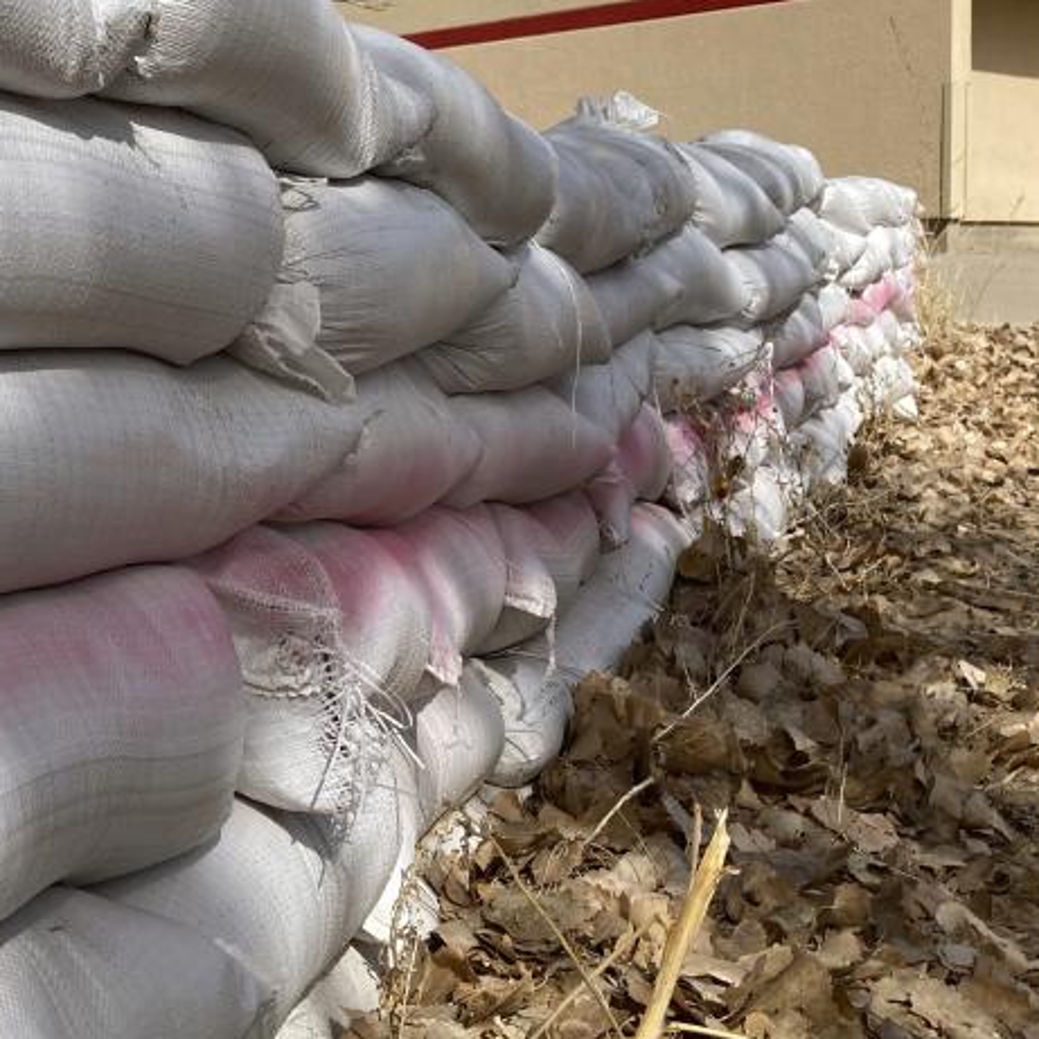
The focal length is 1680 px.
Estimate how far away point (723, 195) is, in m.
4.312
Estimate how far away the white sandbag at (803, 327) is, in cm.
486.5
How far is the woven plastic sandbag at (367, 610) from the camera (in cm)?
192.8
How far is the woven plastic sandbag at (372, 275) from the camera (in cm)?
200.0
